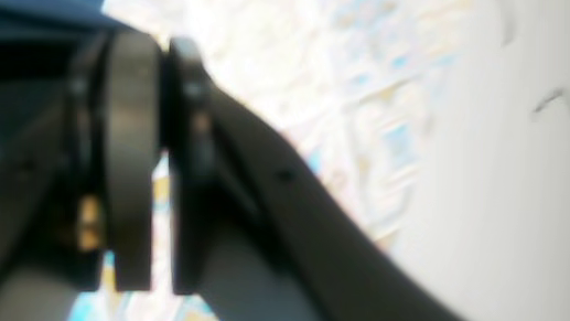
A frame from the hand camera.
Taking depth into account, the spot at column 472, row 114 and the spot at column 146, row 54 are 0.41 m apart.
Taking depth into account, the spot at column 540, row 82 and the spot at column 370, row 57 are 0.20 m apart.
Taking depth into account, the spot at column 225, row 73 and the spot at column 498, row 30 are 0.27 m apart.
Relative to the camera, the spot at column 125, row 258 sits at a depth of 0.10 m.
When the spot at column 498, row 30 and the spot at column 146, row 54 are compared by camera distance, the farther is the spot at column 498, row 30.
In this image, the depth of the spot at column 472, row 114 is roughly 0.48 m.
Measured from the camera, the spot at column 540, row 82 is 0.54 m away.
